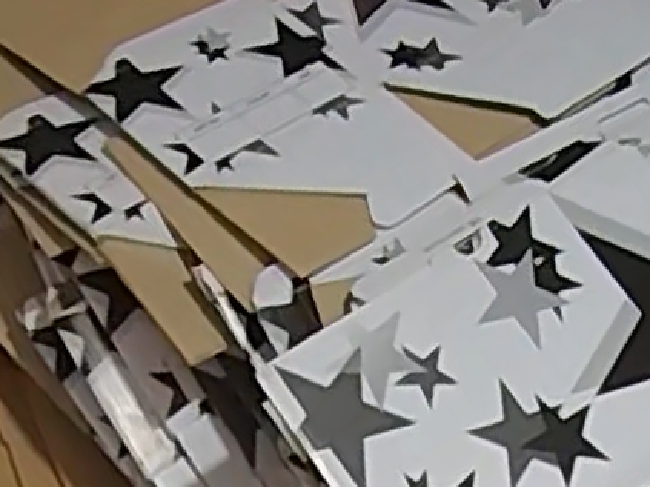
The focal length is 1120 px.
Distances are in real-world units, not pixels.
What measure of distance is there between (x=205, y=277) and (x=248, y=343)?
0.04m

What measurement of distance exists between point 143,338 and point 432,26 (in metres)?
0.27

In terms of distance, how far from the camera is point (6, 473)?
0.69 metres

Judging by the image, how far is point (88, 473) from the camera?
0.65 metres

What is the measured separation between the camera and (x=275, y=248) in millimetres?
574

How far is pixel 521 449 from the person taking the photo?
0.54 metres

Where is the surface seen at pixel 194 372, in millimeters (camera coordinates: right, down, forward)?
(-69, 69, 612)

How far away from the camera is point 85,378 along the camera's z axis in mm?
611

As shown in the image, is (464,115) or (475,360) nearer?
(475,360)

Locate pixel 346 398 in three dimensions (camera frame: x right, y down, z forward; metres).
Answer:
(0.011, 0.072, 0.525)

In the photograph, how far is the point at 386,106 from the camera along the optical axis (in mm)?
654

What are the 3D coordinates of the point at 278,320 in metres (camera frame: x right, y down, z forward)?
(-0.022, 0.038, 0.556)

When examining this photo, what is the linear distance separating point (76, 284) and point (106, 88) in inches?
4.43

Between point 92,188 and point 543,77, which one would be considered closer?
point 92,188

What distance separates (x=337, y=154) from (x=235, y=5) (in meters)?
0.13

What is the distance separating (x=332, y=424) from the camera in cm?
51.5

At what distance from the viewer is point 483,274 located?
1.887 ft

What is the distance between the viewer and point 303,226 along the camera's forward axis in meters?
0.58

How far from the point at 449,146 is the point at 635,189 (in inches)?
4.28

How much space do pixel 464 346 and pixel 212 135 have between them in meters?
0.18
